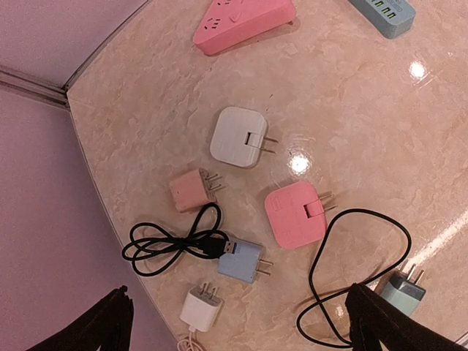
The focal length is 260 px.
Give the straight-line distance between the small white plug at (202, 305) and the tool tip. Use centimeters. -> Around 21.5 centimeters
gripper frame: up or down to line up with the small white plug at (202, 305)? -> Down
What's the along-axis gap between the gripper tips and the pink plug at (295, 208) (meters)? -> Around 0.159 meters
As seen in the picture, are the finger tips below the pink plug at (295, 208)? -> Yes
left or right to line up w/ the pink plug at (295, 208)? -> Right
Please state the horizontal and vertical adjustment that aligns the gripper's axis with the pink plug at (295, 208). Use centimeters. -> 6.2 centimeters to the right / 5.9 centimeters down
